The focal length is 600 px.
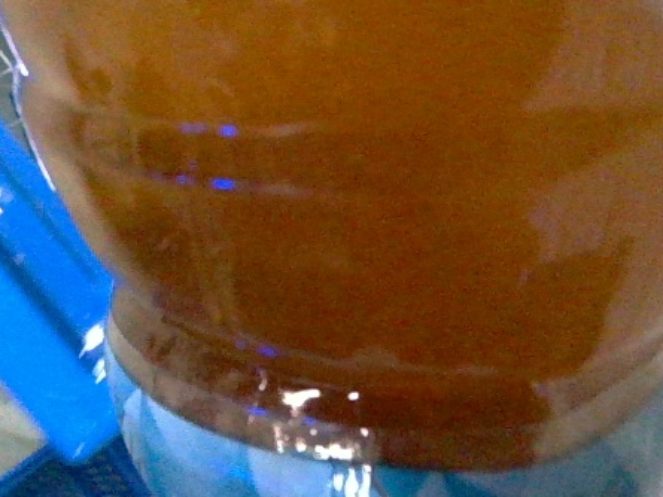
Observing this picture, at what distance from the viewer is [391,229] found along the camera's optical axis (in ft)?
0.297

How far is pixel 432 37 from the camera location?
4.11 inches

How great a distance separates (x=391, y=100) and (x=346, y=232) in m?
0.025

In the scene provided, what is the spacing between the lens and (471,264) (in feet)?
0.312

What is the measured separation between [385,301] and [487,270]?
20 millimetres

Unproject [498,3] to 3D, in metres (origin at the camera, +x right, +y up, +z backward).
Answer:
(0.031, 0.046, -0.114)

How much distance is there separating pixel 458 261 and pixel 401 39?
3.9cm

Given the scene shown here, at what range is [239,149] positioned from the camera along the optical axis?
97 mm

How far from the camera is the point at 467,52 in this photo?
0.356 feet

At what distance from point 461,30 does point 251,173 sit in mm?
47

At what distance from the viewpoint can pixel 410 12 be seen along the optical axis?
103 millimetres

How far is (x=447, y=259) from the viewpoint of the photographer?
0.305ft

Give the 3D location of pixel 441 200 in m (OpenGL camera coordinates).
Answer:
(0.017, 0.008, -0.096)

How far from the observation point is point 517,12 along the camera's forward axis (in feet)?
0.387

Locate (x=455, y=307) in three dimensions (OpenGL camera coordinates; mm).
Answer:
(19, -9, -93)

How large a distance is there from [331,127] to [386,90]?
13mm

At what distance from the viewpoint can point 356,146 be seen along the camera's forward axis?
95 mm
